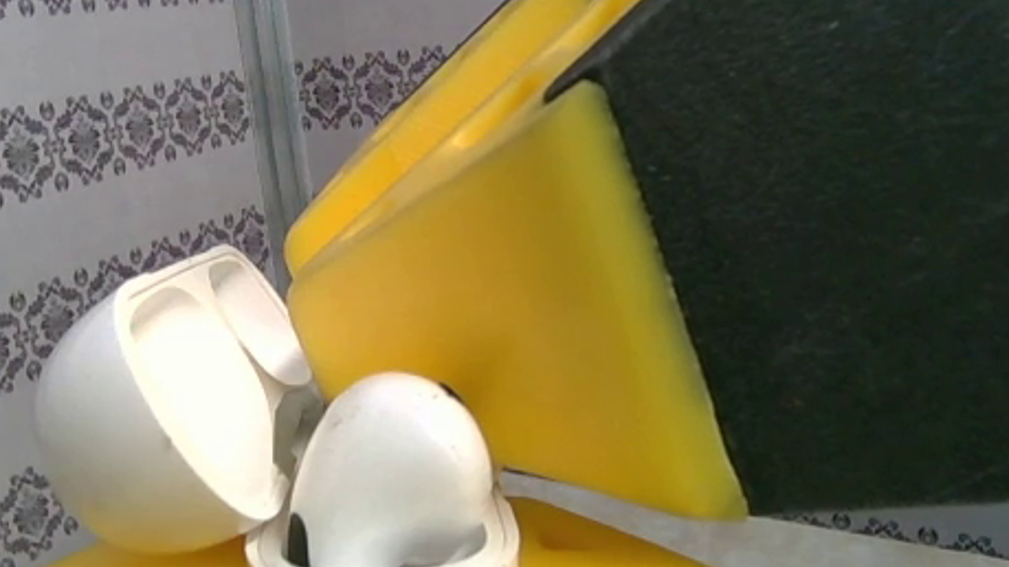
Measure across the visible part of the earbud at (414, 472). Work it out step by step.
True size ≈ 1.5 cm
Opposite edges: (297, 472), (491, 472)
Size in pixels = 491 - 297 = 194 px
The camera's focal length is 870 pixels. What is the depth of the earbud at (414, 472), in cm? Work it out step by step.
Depth = focal length × true size / size in pixels = 870 × 1.5 / 194 = 6.7 cm
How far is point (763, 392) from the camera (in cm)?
6.3
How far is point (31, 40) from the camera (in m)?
0.651
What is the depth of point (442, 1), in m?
0.757
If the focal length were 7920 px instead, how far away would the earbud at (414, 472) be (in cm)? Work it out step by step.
Depth = focal length × true size / size in pixels = 7920 × 1.5 / 194 = 61.2 cm
